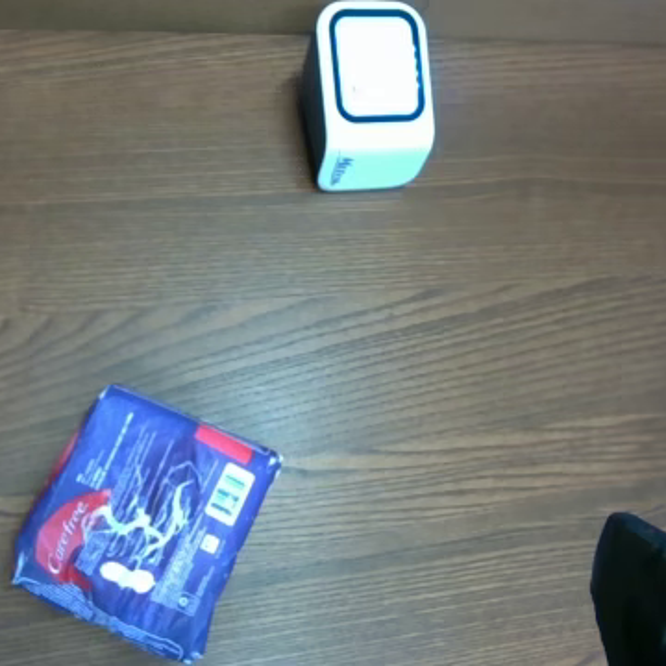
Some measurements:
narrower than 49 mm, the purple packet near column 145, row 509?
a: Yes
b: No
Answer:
b
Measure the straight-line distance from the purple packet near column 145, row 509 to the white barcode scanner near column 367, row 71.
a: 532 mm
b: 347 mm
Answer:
b
